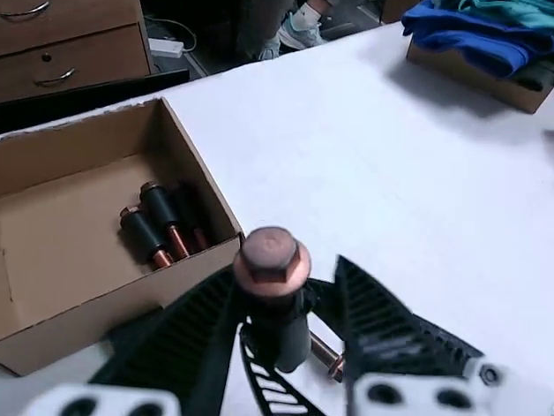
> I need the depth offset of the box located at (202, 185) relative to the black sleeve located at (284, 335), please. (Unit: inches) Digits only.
6.4
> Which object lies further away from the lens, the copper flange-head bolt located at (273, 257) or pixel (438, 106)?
pixel (438, 106)
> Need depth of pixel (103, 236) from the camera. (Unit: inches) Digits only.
11.8
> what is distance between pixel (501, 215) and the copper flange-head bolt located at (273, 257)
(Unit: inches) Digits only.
11.6
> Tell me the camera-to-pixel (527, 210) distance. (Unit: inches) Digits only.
13.1
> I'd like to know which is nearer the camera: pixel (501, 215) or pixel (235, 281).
pixel (235, 281)
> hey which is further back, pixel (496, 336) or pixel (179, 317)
pixel (496, 336)
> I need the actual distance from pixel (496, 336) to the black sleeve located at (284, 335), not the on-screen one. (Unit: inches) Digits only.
8.1
